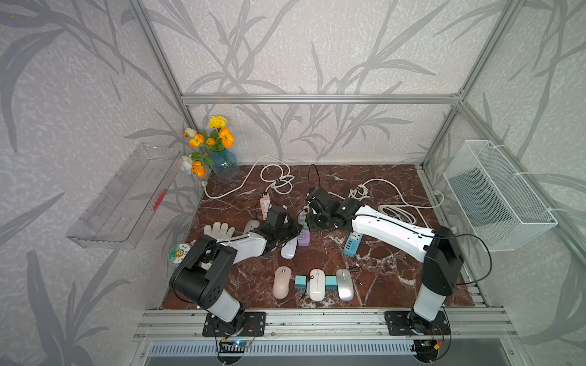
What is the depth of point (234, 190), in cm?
112.3
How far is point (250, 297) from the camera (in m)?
0.809
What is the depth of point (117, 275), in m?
0.676
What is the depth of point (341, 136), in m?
1.145
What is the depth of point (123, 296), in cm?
69.0
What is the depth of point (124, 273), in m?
0.702
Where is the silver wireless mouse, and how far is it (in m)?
(344, 279), 0.827 m
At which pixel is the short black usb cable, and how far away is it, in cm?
(356, 264), 88.4 cm
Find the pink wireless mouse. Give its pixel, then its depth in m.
(282, 274), 0.828 m
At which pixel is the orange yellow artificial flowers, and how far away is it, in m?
(218, 137), 0.808 m
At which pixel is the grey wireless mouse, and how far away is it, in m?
(251, 224), 0.975 m
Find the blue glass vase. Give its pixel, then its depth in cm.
(226, 169), 108.5 cm
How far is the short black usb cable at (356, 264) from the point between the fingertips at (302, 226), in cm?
25.9
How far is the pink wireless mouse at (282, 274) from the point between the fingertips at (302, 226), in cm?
20.1
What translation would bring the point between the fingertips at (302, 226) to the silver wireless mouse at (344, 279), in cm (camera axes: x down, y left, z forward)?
17.3, -15.6, -10.3
